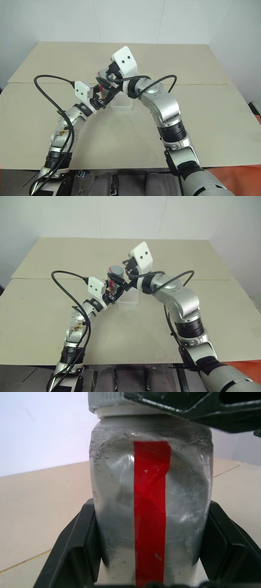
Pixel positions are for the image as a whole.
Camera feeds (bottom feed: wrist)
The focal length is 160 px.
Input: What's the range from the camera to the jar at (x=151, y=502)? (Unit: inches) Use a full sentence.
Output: From where the picture was taken, the jar at (x=151, y=502) is about 2.3 in away.
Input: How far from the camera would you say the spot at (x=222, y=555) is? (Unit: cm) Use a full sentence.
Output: The spot at (x=222, y=555) has a depth from the camera of 6.0 cm.
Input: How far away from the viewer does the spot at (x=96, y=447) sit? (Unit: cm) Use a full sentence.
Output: The spot at (x=96, y=447) appears at a camera distance of 6.0 cm.
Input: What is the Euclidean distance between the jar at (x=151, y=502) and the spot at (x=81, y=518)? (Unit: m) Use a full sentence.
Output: The Euclidean distance from the jar at (x=151, y=502) to the spot at (x=81, y=518) measures 0.031 m.
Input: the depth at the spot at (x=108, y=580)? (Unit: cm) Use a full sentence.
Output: The range from the camera to the spot at (x=108, y=580) is 7.4 cm.
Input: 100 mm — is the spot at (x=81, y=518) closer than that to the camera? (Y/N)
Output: Y.
